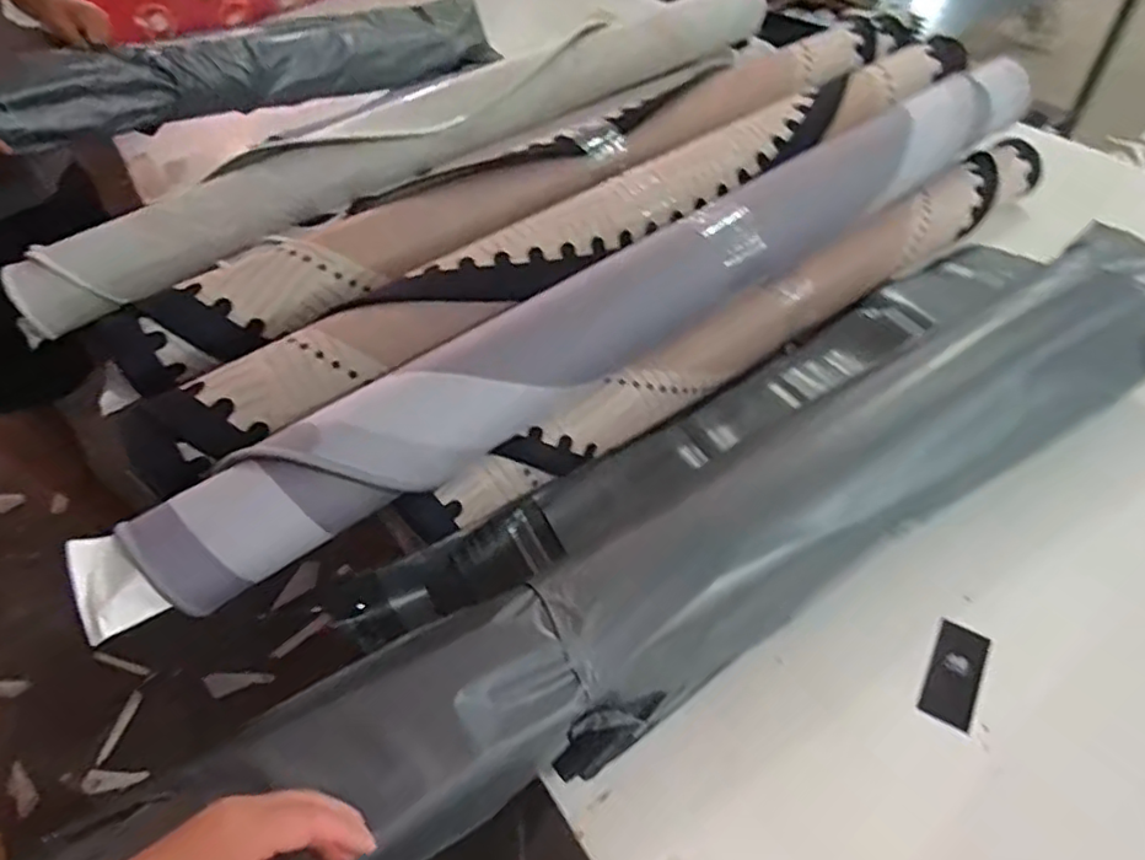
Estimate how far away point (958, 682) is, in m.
0.575
